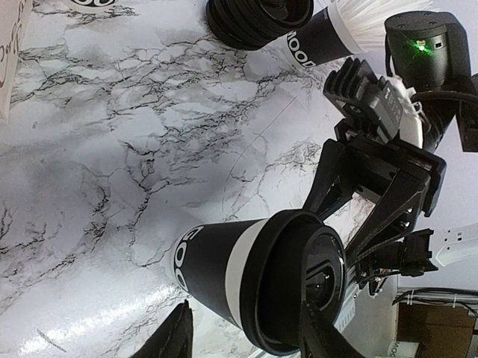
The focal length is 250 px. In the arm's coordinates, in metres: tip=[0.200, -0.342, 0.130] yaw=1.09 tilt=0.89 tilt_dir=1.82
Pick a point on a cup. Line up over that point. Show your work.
Cup: at (85, 9)
Going straight down, the gripper lands at: (142, 265)
Gap right in the picture ≈ -0.077 m
Gap up in the picture ≈ 0.219 m
Picture right, in the arm's axes = (cos(yaw), sin(yaw)) = (cos(1.09), sin(1.09)) = (0.462, 0.887)
Picture up, in the arm's axes = (-sin(yaw), cos(yaw)) = (-0.887, 0.462)
Move = gap right * picture right + gap up * picture up = -0.077 * (0.462, 0.887) + 0.219 * (-0.887, 0.462) = (-0.230, 0.033) m
Target = tip + move = (0.200, -0.342) + (-0.230, 0.033) = (-0.030, -0.309) m
Length of the move = sqrt((-0.230)^2 + 0.033^2) = 0.232 m
Lined up to begin with (within 0.02 m)? 0.232 >= 0.02, so no
